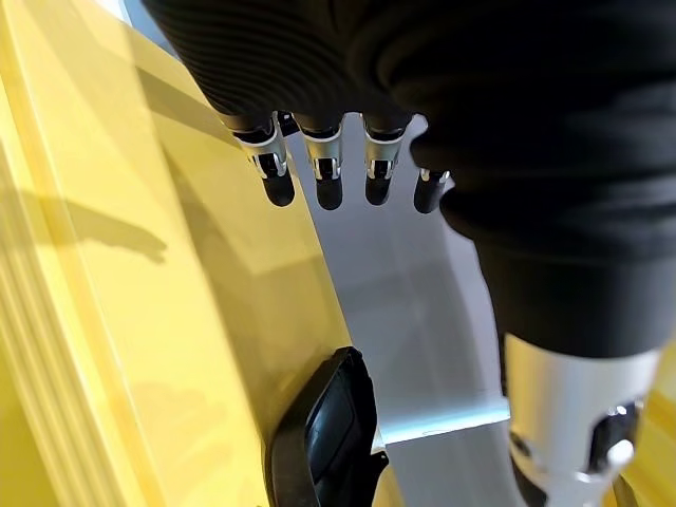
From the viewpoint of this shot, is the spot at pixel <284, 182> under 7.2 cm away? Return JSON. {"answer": false}
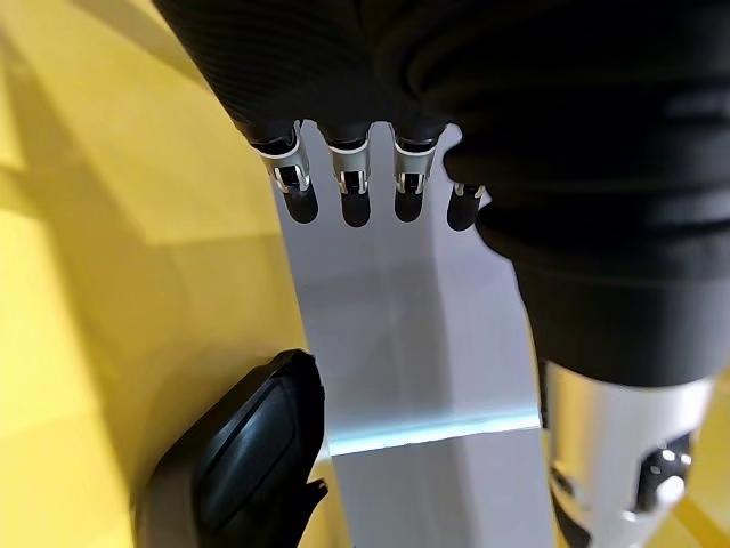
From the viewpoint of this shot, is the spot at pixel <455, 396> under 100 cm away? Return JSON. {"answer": true}
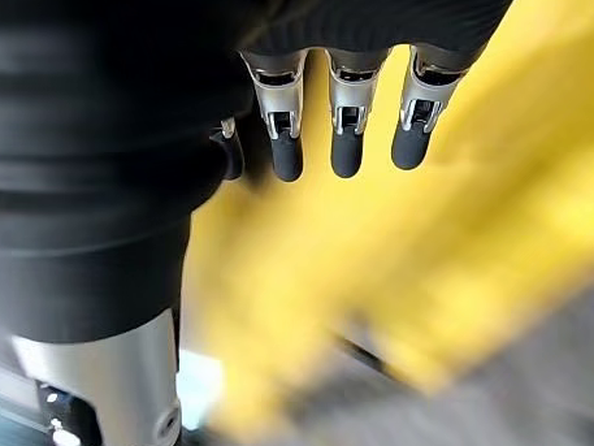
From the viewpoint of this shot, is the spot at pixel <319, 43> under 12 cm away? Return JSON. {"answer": true}
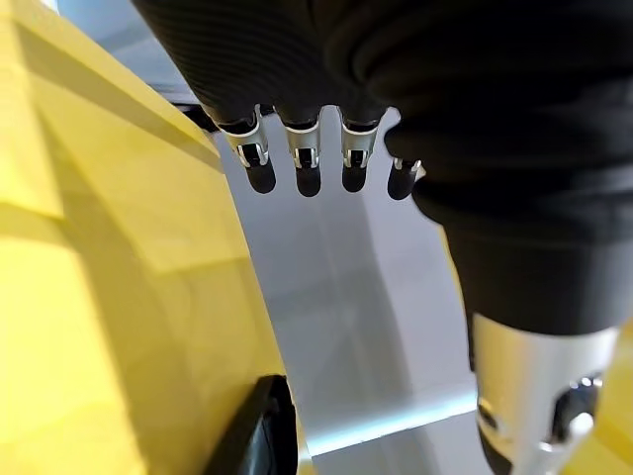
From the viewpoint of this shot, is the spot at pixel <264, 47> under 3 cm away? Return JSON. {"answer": false}
